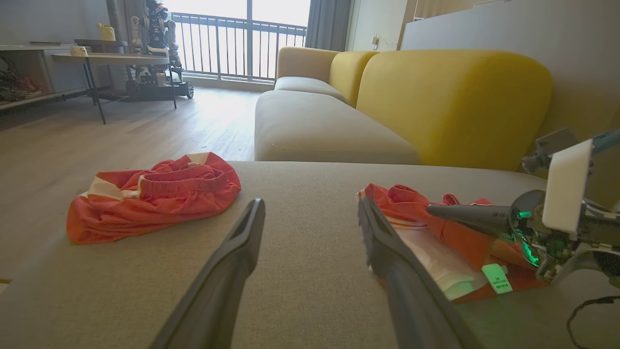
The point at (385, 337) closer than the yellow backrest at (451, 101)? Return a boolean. true
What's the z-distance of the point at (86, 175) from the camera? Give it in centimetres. ~110.1 cm
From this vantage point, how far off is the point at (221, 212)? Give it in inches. ~13.1 in
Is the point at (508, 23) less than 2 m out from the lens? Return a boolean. true
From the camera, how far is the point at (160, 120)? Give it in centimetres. ~192.6 cm
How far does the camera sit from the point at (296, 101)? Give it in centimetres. ~131.5 cm
